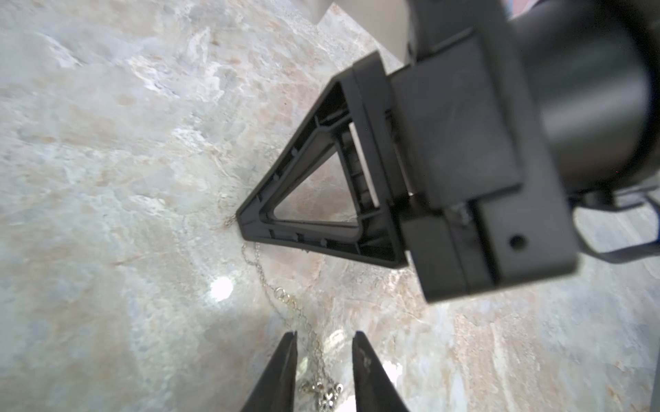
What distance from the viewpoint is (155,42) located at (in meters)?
0.145

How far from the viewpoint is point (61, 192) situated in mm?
101

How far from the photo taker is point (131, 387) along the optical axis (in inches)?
3.41

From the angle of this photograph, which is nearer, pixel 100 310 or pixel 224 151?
pixel 100 310

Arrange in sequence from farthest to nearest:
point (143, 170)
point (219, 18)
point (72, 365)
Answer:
point (219, 18)
point (143, 170)
point (72, 365)

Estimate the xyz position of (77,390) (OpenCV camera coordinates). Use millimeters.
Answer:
(-88, 60, 82)

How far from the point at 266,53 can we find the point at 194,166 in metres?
0.105

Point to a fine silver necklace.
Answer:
[280,293]

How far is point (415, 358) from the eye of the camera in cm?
12.8

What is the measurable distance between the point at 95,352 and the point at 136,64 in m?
0.141

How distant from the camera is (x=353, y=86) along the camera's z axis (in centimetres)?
7.5

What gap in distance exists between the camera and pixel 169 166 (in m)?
0.120

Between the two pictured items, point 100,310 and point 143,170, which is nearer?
point 100,310

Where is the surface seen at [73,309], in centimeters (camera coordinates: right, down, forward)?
(-9.7, 3.6, 8.9)

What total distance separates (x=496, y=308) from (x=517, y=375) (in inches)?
1.47

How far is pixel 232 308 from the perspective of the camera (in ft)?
0.350

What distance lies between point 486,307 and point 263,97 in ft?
0.677

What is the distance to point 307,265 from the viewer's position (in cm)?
12.6
